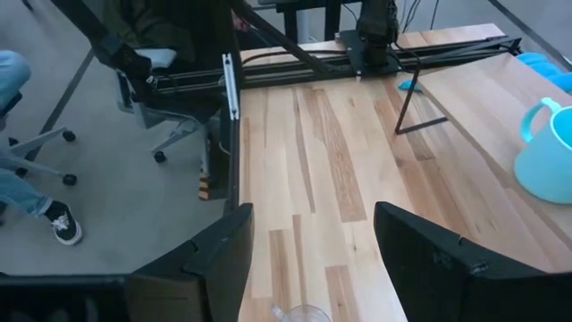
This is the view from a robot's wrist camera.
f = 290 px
The point at x=544, y=31 is how far from the camera?
2.34 m
Range to the point at x=161, y=184?
1.63 m
What's the distance from my viewpoint to the point at x=196, y=164?
1.70 m
i need the depth for the point at x=227, y=33
0.64 m
Q: distance between the point at x=214, y=132 and the point at x=544, y=31?
2.75 m
What's the distance between the point at x=227, y=33 and the point at x=196, y=164?
1.17 m
